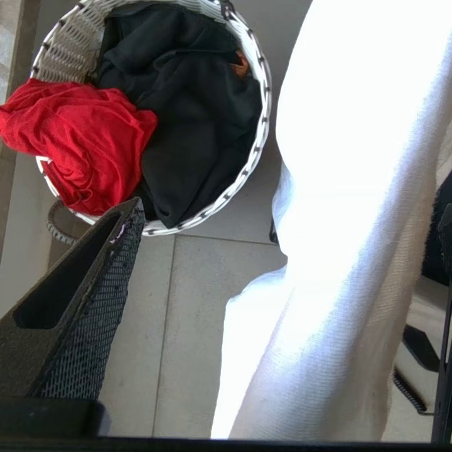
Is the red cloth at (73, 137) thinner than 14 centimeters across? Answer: no
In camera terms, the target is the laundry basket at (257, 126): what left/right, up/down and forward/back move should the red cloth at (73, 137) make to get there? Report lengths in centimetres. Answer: right 26.0 centimeters, then up 2.8 centimeters, then forward 4.7 centimeters
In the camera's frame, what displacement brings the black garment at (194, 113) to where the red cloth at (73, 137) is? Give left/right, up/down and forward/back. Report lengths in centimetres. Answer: left 16.3 centimeters, then down 5.0 centimeters, then back 5.4 centimeters
